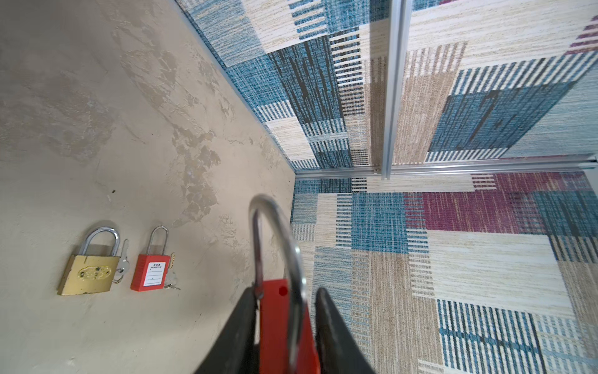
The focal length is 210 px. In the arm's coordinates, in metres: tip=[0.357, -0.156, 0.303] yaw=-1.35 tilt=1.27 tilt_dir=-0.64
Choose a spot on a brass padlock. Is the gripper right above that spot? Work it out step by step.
Brass padlock: at (88, 277)
Going straight down, the gripper lands at: (1, 263)
Error right in the picture ≈ 0.062 m
Error up in the picture ≈ -0.021 m
Picture right, in the arm's axes = (cos(yaw), sin(yaw)) = (cos(-1.35), sin(-1.35)) = (0.219, -0.976)
Picture up, in the arm's axes = (-sin(yaw), cos(yaw)) = (0.976, 0.219)
Move = error right × picture right + error up × picture up = 0.062 × (0.219, -0.976) + (-0.021) × (0.976, 0.219) = (-0.007, -0.065) m
Target = tip + move = (0.357, -0.156) + (-0.007, -0.065) = (0.350, -0.221) m
Distance to move = √((-0.007)² + (-0.065)²) = 0.065 m
Lined up (within 0.02 m)? 0.065 ≥ 0.02, so no
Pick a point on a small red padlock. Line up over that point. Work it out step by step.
Small red padlock: at (152, 264)
Going straight down, the gripper lands at: (1, 263)
Error right in the picture ≈ 0.137 m
Error up in the picture ≈ -0.017 m
Picture right, in the arm's axes = (cos(yaw), sin(yaw)) = (cos(-1.35), sin(-1.35)) = (0.219, -0.976)
Picture up, in the arm's axes = (-sin(yaw), cos(yaw)) = (0.976, 0.219)
Move = error right × picture right + error up × picture up = 0.137 × (0.219, -0.976) + (-0.017) × (0.976, 0.219) = (0.013, -0.137) m
Target = tip + move = (0.357, -0.156) + (0.013, -0.137) = (0.370, -0.293) m
Distance to move = √(0.013² + (-0.137)²) = 0.138 m
Lined up to begin with (within 0.02 m)? 0.138 ≥ 0.02, so no
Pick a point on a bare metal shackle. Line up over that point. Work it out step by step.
Bare metal shackle: at (158, 227)
Going straight down, the gripper lands at: (1, 263)
Error right in the picture ≈ 0.149 m
Error up in the picture ≈ 0.031 m
Picture right, in the arm's axes = (cos(yaw), sin(yaw)) = (cos(-1.35), sin(-1.35)) = (0.219, -0.976)
Picture up, in the arm's axes = (-sin(yaw), cos(yaw)) = (0.976, 0.219)
Move = error right × picture right + error up × picture up = 0.149 × (0.219, -0.976) + 0.031 × (0.976, 0.219) = (0.063, -0.139) m
Target = tip + move = (0.357, -0.156) + (0.063, -0.139) = (0.420, -0.295) m
Distance to move = √(0.063² + (-0.139)²) = 0.153 m
Lined up to begin with (within 0.02 m)? 0.153 ≥ 0.02, so no
